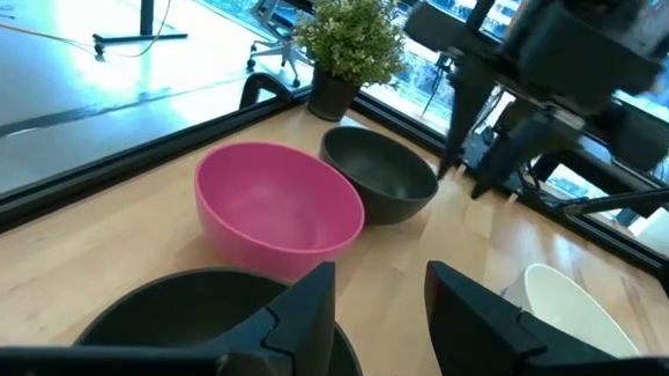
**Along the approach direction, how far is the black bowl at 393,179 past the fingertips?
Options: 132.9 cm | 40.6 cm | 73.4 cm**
40.6 cm

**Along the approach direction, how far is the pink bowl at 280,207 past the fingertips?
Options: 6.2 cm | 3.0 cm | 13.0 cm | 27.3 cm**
27.3 cm

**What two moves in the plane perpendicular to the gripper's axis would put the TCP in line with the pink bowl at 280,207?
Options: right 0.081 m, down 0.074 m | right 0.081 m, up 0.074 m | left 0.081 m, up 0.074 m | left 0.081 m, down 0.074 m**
left 0.081 m, down 0.074 m

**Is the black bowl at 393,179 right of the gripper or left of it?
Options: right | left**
right

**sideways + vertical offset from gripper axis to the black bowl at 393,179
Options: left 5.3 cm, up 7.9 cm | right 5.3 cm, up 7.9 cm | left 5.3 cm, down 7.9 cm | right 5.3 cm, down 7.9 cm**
right 5.3 cm, down 7.9 cm

